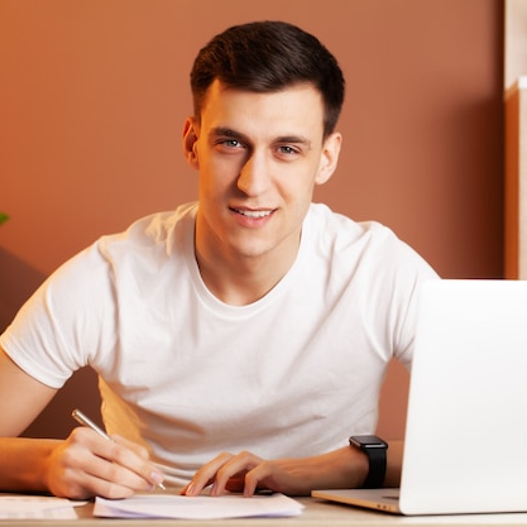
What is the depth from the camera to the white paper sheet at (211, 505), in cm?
117.3
